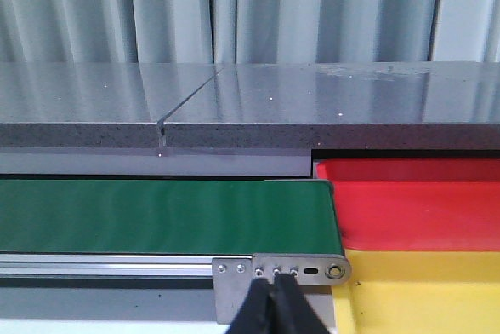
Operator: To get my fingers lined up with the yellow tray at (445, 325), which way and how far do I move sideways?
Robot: Best guess: 14.5 cm to the right.
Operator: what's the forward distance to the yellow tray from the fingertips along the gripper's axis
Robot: Looks like 20.0 cm.
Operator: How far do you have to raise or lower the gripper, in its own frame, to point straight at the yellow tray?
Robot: Around 15.9 cm down, I think.
